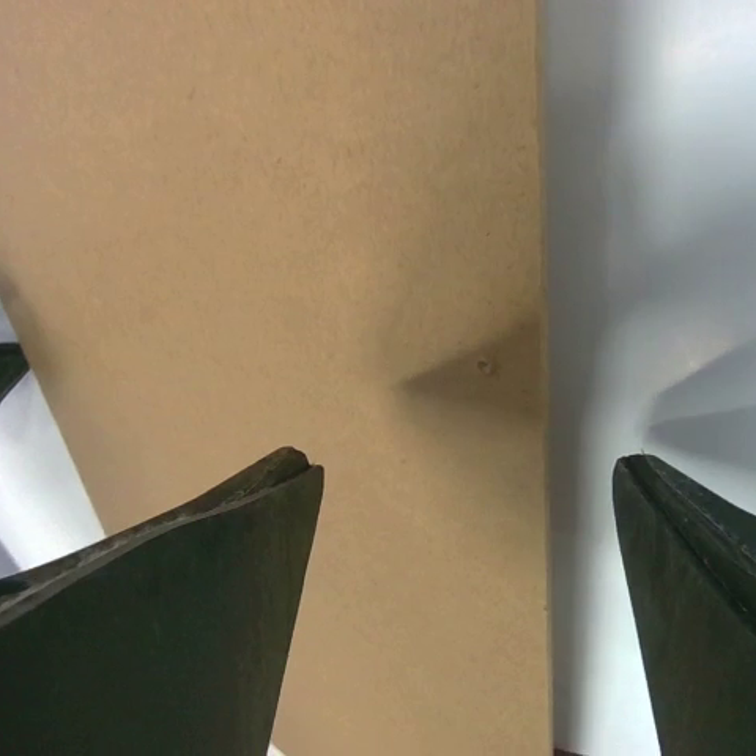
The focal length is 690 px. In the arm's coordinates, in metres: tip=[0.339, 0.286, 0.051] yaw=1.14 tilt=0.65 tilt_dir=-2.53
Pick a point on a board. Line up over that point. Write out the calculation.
Board: at (287, 205)
Where the gripper would land: (531, 395)
Error right in the picture ≈ -0.073 m
Error up in the picture ≈ 0.037 m
Picture right, in the arm's axes = (cos(yaw), sin(yaw)) = (cos(1.14), sin(1.14)) = (0.418, 0.909)
Picture up, in the arm's axes = (-sin(yaw), cos(yaw)) = (-0.909, 0.418)
Move = error right × picture right + error up × picture up = -0.073 × (0.418, 0.909) + 0.037 × (-0.909, 0.418) = (-0.064, -0.051) m
Goal = tip + move = (0.339, 0.286) + (-0.064, -0.051) = (0.275, 0.235) m
Length of the move = √((-0.064)² + (-0.051)²) = 0.082 m
Already lined up (within 0.02 m)? 0.082 ≥ 0.02, so no
